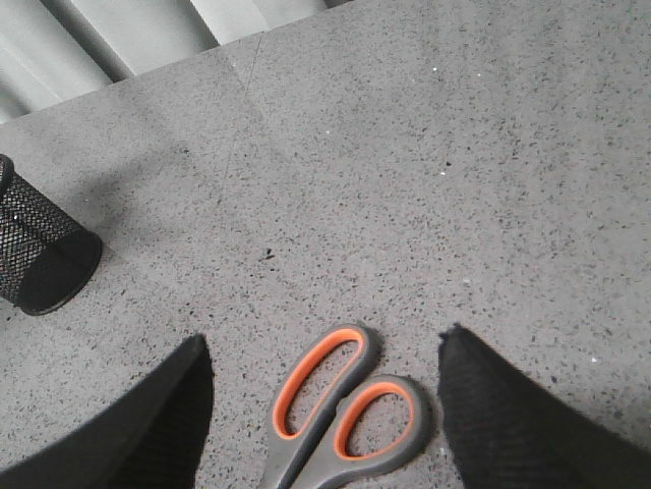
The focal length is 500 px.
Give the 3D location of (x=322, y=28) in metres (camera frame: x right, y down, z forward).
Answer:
(-0.006, -0.202, 0.492)

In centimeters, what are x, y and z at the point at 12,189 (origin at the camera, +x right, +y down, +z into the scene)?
(-22.5, -3.1, 35.8)

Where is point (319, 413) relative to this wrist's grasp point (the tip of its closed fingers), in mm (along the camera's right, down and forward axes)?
(-5, 56, 130)

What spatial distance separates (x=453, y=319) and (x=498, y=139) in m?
0.13

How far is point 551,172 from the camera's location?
0.947ft

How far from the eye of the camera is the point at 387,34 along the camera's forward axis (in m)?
0.44

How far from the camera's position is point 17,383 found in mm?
361

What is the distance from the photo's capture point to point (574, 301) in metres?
0.24

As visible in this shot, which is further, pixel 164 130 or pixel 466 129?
pixel 164 130

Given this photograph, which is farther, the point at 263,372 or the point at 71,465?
the point at 263,372

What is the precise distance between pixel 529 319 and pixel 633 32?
0.715ft

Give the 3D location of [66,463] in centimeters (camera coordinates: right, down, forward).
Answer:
(-3.5, 3.0, 6.7)

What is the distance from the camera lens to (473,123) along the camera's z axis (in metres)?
0.34

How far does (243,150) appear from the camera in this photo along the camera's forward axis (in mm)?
424

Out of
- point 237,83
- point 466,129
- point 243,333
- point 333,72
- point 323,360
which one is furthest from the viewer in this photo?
point 237,83

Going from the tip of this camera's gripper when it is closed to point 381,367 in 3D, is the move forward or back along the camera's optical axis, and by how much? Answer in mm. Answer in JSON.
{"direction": "forward", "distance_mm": 143}

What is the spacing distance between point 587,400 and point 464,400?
0.485ft

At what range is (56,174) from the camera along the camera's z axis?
0.53 m

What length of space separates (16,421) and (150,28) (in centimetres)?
42.0

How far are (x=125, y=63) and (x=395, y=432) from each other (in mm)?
544

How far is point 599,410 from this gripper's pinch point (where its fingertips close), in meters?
0.15

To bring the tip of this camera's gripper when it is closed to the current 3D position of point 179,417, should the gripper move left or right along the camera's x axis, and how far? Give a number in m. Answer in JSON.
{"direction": "left", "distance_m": 0.027}

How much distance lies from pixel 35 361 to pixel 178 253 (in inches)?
5.07

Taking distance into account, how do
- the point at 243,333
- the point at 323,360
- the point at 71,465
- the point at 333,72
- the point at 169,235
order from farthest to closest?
1. the point at 333,72
2. the point at 169,235
3. the point at 243,333
4. the point at 323,360
5. the point at 71,465

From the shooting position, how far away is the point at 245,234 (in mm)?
361

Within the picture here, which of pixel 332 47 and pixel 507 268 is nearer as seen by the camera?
pixel 507 268

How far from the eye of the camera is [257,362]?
0.957 ft
